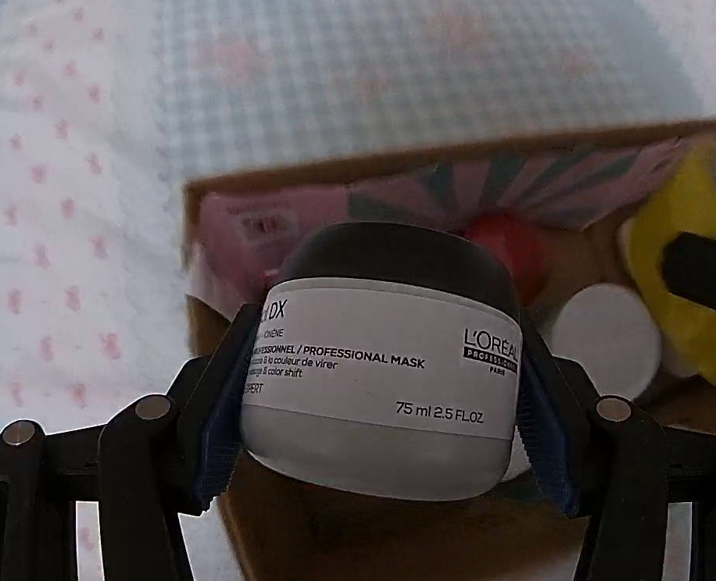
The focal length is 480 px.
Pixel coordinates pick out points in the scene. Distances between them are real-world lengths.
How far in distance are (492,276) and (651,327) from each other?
196 mm

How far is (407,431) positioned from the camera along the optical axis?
81 millimetres

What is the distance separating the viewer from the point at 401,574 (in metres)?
0.178

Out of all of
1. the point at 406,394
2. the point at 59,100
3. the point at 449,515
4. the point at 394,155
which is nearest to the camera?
the point at 406,394

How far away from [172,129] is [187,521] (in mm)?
246

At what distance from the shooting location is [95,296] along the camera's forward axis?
10.93 inches

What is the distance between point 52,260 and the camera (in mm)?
277

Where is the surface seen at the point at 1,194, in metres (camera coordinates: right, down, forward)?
(-0.263, -0.056, 0.277)

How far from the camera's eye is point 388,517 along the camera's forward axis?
23.8cm

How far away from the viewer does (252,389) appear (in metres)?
0.092

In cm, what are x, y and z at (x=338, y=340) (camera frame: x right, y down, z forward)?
(-0.3, 0.9, 8.7)

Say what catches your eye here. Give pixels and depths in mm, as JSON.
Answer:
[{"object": "bed", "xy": [73, 67], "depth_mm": 300}, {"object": "cardboard box", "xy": [385, 566], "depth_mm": 189}, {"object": "hair mask jar", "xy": [385, 365], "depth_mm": 84}]

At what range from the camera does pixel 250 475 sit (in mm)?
182

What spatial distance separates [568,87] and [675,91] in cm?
11.1

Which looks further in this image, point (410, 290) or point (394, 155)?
point (394, 155)

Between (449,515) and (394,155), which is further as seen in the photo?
(449,515)

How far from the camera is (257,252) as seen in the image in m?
0.225

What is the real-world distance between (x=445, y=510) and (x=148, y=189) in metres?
0.262
